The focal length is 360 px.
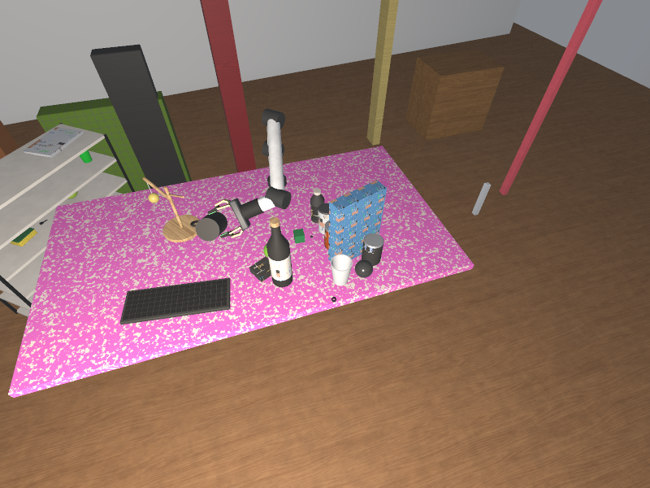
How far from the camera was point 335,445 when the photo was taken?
162.0cm

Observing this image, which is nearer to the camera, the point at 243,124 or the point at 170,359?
the point at 170,359

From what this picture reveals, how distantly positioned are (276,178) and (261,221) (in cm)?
26.6

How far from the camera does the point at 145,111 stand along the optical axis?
2.169 metres

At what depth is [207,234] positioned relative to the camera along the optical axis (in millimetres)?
1301

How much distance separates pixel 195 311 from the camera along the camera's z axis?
1.215m

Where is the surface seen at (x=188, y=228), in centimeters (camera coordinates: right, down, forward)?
(-56.2, -6.5, 147.8)

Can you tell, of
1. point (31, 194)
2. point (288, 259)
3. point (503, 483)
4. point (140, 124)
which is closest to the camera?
point (288, 259)

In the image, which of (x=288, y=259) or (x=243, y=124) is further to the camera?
(x=243, y=124)

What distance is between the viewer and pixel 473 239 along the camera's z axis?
2474 millimetres

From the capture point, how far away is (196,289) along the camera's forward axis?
127.1cm

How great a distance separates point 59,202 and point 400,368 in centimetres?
193.4

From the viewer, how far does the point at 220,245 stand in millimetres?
1434

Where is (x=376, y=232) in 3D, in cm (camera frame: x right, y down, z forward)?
(19.7, -4.5, 136.4)

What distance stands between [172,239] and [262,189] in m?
0.460

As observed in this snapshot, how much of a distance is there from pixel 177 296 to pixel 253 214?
1.283 ft

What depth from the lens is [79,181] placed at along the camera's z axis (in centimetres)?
190.7

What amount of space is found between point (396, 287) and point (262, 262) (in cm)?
50.5

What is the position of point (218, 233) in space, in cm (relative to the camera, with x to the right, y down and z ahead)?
(-38.8, -3.7, 130.0)

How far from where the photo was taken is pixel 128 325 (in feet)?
3.911

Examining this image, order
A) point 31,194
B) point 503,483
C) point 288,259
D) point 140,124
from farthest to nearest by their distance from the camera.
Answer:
point 140,124, point 31,194, point 503,483, point 288,259

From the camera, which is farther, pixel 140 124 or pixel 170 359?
pixel 140 124

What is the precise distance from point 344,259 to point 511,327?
1302mm
